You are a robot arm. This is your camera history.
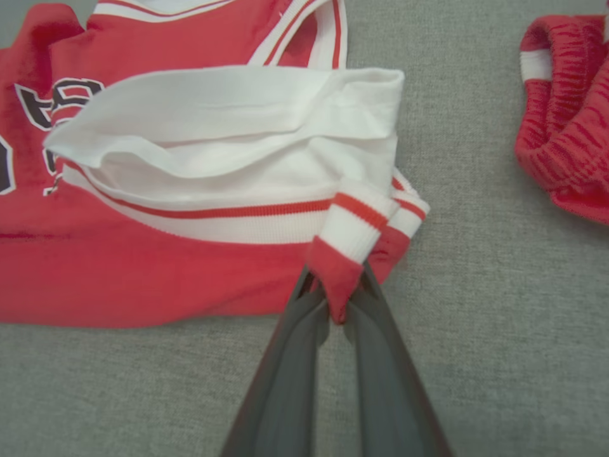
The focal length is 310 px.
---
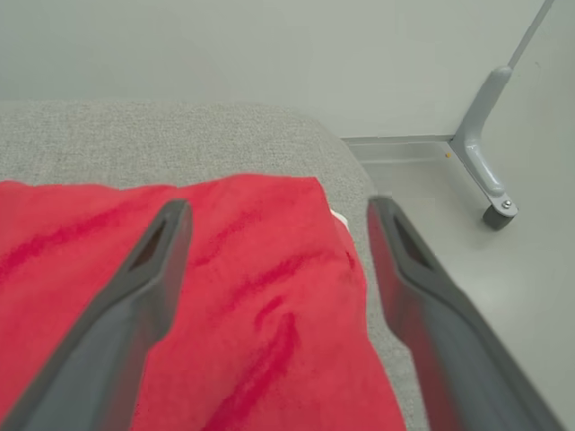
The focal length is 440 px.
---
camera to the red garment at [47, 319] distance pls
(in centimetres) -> Approximately 17.4 centimetres.
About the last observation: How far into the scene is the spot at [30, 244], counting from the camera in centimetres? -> Approximately 18.9 centimetres.
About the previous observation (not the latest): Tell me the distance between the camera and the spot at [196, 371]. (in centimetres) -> Approximately 13.3 centimetres.
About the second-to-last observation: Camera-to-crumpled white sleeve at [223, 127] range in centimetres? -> Approximately 14.8 centimetres.
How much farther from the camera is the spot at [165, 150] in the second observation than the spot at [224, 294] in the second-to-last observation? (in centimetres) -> 16.2 centimetres.
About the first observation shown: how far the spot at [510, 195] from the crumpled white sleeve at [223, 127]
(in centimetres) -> Approximately 13.2 centimetres.
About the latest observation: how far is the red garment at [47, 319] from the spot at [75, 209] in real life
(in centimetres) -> Approximately 5.3 centimetres.
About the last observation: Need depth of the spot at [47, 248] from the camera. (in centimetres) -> Approximately 19.3 centimetres.
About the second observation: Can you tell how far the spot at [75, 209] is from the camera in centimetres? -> Approximately 20.2 centimetres.
